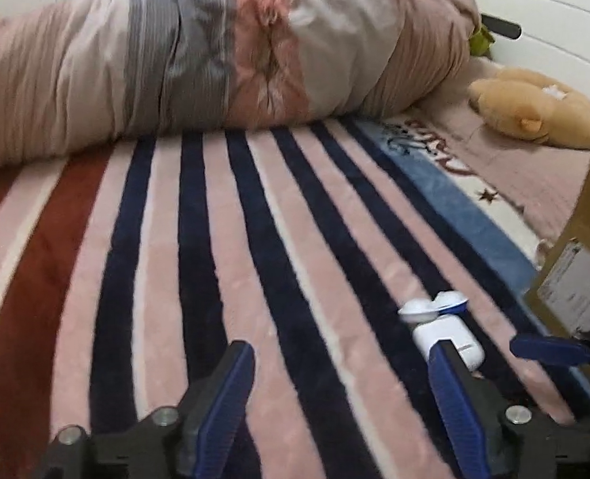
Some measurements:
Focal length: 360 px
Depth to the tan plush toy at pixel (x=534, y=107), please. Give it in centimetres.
~41 centimetres
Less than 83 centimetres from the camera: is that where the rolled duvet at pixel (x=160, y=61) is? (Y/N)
Y
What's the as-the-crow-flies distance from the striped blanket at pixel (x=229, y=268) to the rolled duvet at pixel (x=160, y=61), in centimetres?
~30 centimetres
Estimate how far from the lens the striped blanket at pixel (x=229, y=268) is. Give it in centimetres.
~29 centimetres
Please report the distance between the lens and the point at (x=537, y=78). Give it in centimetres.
~55 centimetres
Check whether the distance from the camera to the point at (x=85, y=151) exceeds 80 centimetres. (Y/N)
N
